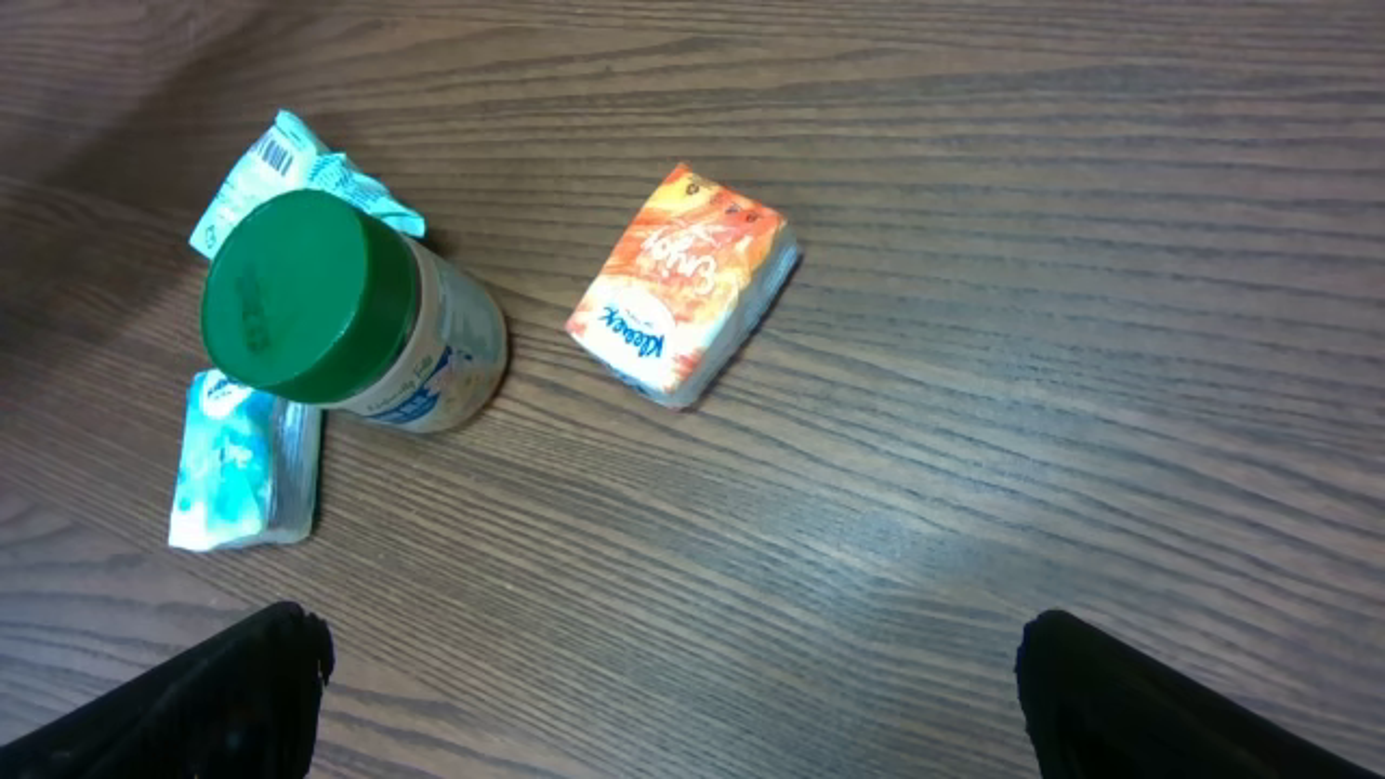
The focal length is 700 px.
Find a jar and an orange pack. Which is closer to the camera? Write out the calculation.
Jar: pixel (353, 325), depth ~ 20.8 cm
Orange pack: pixel (689, 280), depth ~ 23.8 cm
Depths: 20.8 < 23.8
Closer: jar
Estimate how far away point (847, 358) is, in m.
0.246
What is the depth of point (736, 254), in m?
0.236
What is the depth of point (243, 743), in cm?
7.8
